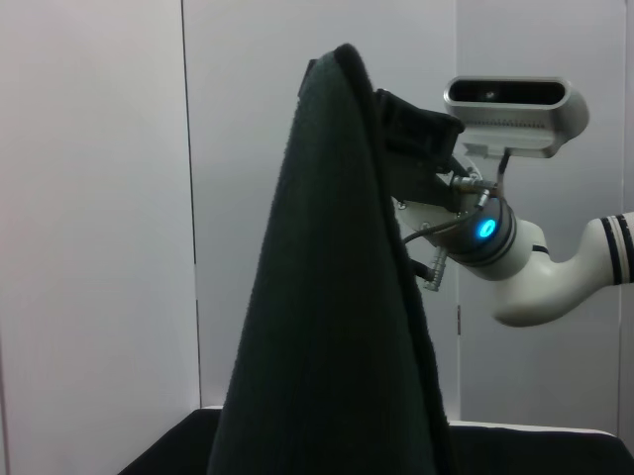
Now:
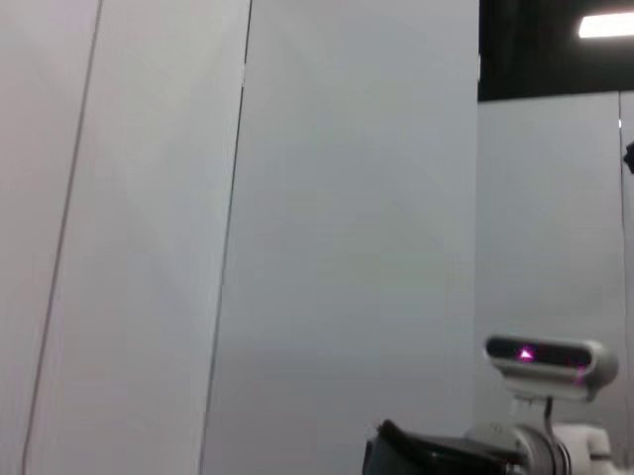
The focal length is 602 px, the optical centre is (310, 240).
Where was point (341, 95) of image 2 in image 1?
out of view
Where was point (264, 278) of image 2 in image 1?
[233, 99]
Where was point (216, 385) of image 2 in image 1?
[199, 215]
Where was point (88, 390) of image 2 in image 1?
[55, 229]
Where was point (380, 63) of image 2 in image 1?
out of view
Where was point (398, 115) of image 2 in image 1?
out of view
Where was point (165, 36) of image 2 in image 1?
out of view
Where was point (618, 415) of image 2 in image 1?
[616, 203]
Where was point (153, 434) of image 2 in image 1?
[138, 267]
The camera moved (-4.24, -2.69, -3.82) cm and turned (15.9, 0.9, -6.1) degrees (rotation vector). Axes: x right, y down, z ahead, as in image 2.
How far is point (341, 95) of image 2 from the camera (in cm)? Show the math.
Same point in image 1: out of view, so can't triangulate
Estimated depth ≈ 91.3 cm
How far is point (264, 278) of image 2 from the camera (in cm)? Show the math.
Same point in image 1: (233, 99)
Lens distortion: small
Without the rotation = (233, 99) rotated by (-15.9, -0.9, 6.1) degrees = (232, 261)
Parallax in x = 232 - 264 = -32 px
Pixels from centre = 232 - 310 = -78 px
Depth = (focal length * move right - pixels from centre * move ahead) / parallax = (602 * (-4.24) - (-78) * (-3.82)) / (-32) = (-2552.48 - 297.96) / (-32) = -2850.44 / (-32) = 89.1 cm
